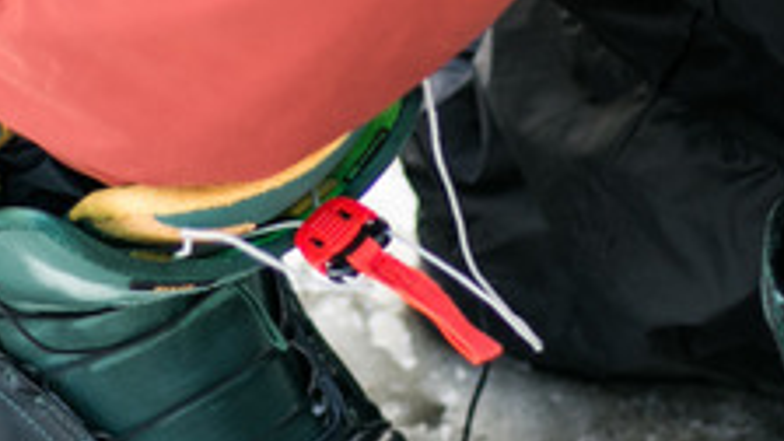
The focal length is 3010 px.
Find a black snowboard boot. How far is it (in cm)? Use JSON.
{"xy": [159, 418], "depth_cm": 107.2}
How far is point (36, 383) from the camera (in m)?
1.062
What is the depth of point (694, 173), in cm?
116.8
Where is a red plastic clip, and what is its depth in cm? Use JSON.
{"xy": [369, 257], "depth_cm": 103.0}
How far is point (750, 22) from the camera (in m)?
1.117
